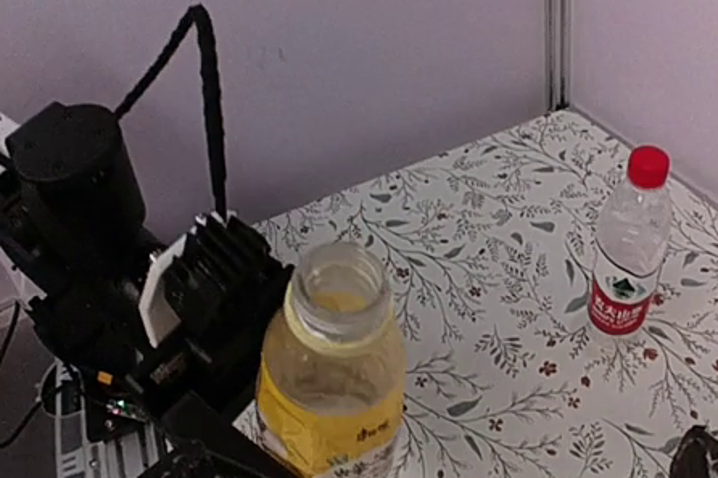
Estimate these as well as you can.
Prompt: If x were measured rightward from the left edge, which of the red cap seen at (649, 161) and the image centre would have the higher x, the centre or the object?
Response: the object

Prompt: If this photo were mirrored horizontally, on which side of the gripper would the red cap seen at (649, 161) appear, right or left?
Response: left

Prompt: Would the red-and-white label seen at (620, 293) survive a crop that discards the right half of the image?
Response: no

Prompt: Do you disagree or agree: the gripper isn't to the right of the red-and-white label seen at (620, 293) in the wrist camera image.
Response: agree

